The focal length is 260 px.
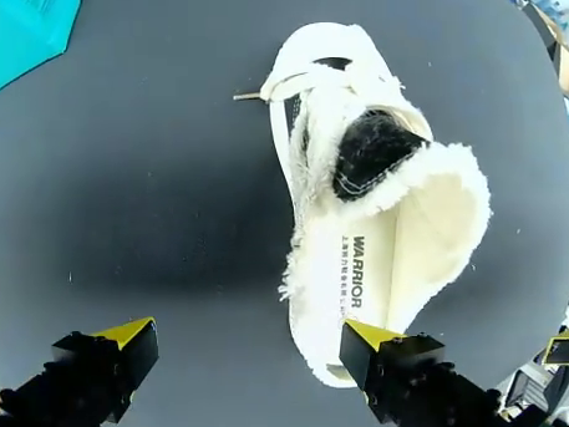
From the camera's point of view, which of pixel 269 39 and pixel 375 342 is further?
pixel 269 39

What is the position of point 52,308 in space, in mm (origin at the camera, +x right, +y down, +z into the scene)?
(-233, 94, 177)

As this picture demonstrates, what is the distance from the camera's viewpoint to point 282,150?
19.0cm

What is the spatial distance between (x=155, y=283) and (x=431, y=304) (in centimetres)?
25.1

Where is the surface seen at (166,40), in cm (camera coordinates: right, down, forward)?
(-9.9, -15.9, 18.2)

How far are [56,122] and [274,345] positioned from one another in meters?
0.294

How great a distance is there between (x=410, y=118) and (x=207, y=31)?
7.22 inches

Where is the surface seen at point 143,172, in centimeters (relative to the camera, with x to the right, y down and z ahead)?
(-11.0, -3.4, 18.5)

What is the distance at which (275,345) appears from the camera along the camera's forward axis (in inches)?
7.90

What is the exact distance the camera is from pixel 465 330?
0.729 ft

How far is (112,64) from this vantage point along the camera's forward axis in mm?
177

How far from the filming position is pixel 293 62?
0.498 feet

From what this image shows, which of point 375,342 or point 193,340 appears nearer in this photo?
point 375,342

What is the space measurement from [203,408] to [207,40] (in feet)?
1.129

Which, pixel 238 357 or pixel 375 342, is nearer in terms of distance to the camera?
pixel 375 342

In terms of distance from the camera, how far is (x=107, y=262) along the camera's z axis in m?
0.184

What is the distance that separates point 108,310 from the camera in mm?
185

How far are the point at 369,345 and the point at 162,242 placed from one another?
168 mm

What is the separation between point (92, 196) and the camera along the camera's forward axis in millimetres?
180

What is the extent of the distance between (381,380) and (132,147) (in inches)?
8.66

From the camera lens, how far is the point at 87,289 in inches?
7.16
